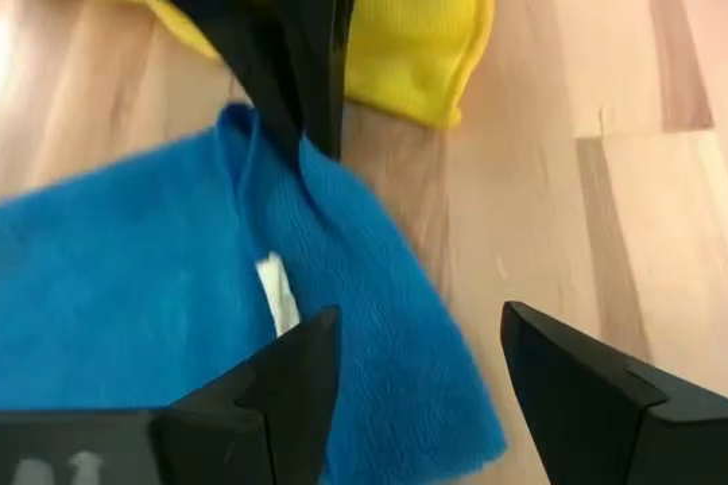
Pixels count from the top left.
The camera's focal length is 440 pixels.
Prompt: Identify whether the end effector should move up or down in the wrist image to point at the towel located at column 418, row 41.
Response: up

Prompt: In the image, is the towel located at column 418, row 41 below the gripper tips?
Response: no

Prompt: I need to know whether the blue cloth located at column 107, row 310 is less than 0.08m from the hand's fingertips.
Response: no

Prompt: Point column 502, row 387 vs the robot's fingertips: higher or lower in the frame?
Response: lower

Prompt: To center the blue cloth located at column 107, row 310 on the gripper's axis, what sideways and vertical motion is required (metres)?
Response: left by 0.111 / down by 0.022

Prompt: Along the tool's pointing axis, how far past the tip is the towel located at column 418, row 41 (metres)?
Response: 0.082

